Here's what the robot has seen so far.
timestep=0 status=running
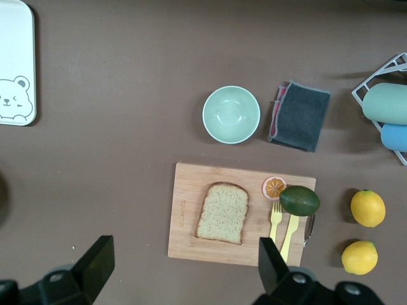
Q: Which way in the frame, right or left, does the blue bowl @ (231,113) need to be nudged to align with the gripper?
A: left
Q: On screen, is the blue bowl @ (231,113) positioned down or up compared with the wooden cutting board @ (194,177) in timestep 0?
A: up
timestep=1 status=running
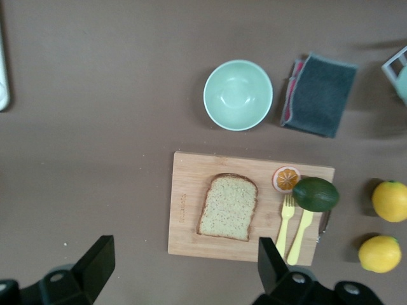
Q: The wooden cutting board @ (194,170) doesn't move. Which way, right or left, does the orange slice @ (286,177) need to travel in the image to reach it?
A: left
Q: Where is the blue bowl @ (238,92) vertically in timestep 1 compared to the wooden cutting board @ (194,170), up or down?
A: up
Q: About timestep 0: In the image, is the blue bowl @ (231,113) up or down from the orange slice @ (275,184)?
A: up
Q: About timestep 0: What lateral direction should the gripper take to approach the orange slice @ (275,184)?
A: right
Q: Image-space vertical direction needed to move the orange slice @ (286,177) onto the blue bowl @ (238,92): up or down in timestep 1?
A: up
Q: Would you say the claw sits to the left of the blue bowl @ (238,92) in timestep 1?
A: yes
